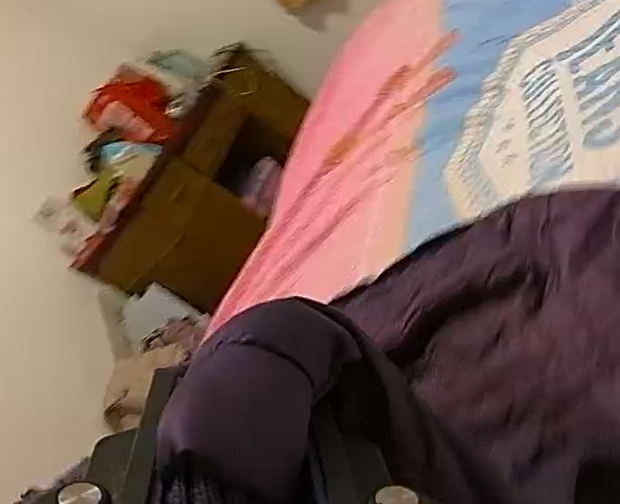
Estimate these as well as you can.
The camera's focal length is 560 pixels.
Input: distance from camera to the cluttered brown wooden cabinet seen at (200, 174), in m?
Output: 1.954 metres.
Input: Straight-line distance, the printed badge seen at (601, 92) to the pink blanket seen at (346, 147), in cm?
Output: 51.3 centimetres.
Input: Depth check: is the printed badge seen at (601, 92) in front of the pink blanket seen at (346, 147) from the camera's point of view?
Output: Yes.
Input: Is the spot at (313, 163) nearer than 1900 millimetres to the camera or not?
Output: Yes.
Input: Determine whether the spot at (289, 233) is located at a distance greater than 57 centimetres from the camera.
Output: Yes.
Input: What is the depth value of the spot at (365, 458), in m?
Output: 0.091 metres.
